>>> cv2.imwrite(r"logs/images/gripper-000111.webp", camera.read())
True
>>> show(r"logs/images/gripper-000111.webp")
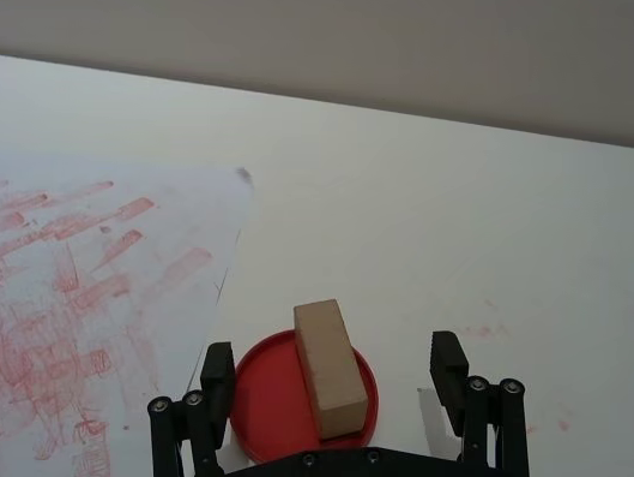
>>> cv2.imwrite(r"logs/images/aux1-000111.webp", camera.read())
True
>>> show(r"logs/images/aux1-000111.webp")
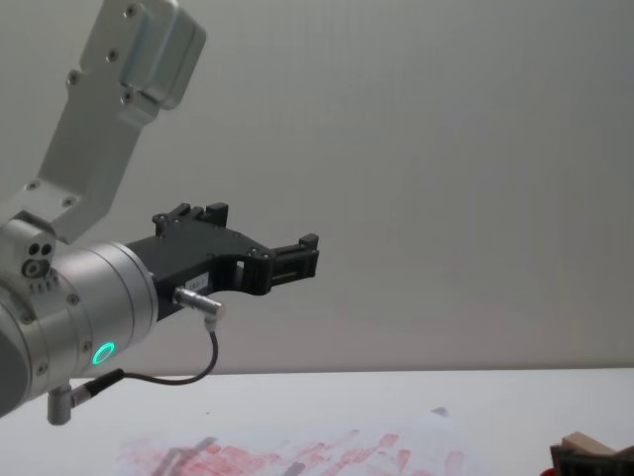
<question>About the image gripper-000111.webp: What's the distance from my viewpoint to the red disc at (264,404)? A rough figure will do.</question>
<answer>20 centimetres.</answer>
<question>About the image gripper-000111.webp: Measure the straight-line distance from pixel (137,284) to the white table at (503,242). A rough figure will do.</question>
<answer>About 21 centimetres apart.</answer>
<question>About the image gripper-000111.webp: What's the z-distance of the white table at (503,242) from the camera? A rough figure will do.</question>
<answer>About 28 centimetres.</answer>
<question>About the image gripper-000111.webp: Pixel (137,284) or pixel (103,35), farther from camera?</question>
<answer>Pixel (103,35) is further.</answer>
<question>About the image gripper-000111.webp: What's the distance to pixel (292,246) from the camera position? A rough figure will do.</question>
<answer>Depth: 27 centimetres.</answer>
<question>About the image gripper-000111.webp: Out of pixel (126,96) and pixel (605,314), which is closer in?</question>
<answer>That's pixel (605,314).</answer>
